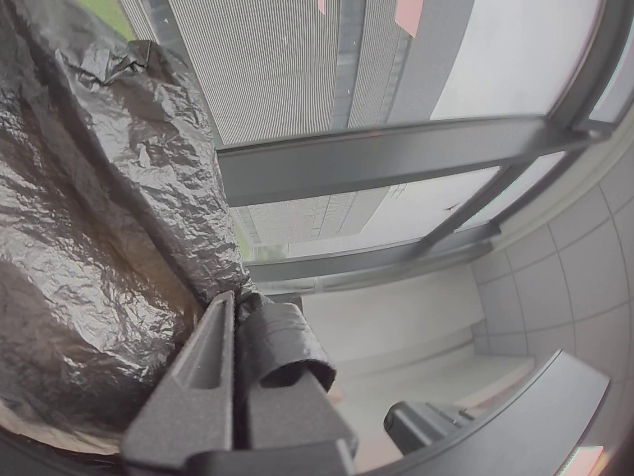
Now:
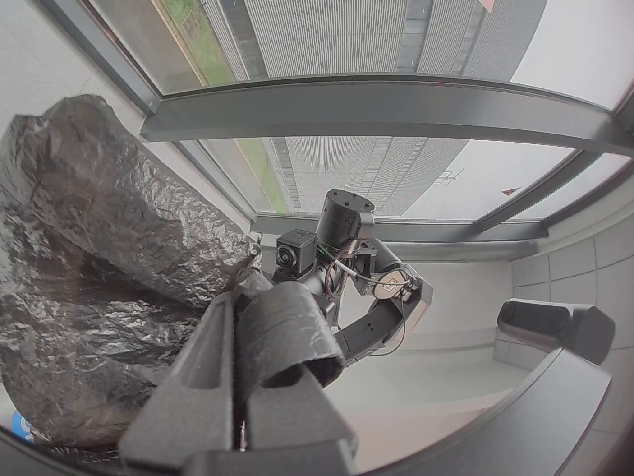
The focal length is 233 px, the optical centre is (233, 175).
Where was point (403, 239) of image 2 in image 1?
[357, 268]
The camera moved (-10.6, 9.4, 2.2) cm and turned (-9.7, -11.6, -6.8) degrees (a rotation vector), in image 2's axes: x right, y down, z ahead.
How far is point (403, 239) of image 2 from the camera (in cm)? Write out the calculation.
In image 1: (357, 268)
Lens distortion: too large to triangulate
Depth ~ 143.7 cm
